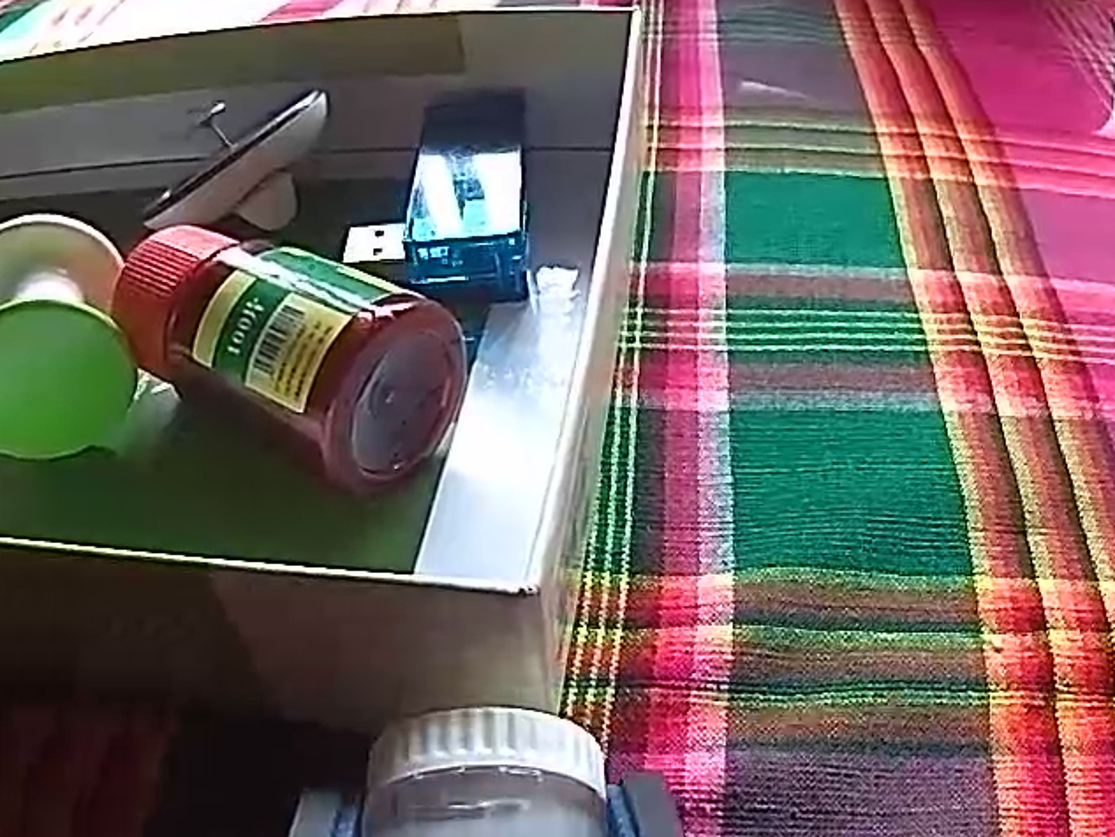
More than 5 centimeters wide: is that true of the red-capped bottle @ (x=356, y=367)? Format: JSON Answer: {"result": false}
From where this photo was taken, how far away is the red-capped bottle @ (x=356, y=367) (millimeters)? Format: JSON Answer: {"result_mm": 147}
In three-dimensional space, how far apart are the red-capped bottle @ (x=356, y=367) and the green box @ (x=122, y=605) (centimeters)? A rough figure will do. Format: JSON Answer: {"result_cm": 5}
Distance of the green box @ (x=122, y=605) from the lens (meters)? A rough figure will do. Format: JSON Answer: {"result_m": 0.13}
